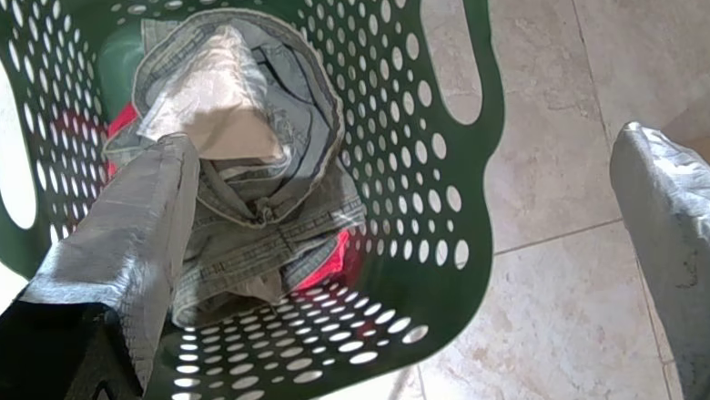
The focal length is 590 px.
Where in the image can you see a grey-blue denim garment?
[255,202]

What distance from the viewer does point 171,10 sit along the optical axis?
557mm

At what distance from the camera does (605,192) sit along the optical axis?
760 millimetres

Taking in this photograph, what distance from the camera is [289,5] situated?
22.50 inches

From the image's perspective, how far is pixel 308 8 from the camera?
55.9 cm
